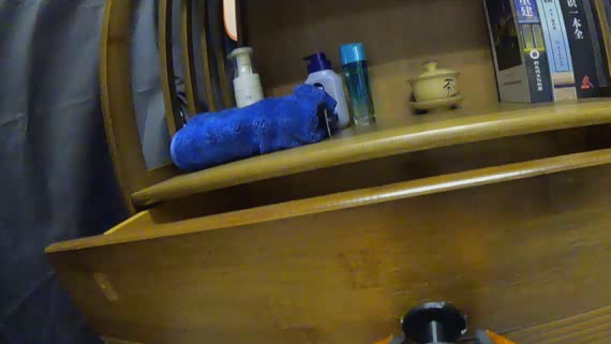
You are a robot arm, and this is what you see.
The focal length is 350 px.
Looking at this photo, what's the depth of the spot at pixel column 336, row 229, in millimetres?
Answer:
138 mm
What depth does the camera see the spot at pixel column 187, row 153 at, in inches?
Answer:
14.4 in
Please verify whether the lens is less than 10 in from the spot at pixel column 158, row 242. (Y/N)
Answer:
Y
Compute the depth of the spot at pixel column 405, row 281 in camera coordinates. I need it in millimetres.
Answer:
134 mm
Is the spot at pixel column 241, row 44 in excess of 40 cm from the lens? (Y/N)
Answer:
Y
